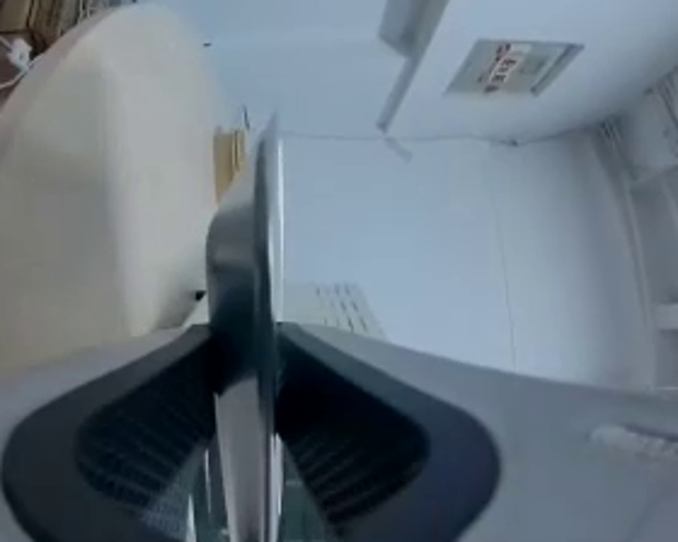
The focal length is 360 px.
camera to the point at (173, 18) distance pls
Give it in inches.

approximately 15.1 inches

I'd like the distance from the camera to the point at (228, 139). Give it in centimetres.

approximately 68.0 centimetres

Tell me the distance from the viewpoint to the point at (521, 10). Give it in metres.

approximately 1.114 metres

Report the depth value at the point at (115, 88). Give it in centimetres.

approximately 25.6 centimetres

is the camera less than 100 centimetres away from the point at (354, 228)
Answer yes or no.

no

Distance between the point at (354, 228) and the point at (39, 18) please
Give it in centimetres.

approximately 176.3 centimetres

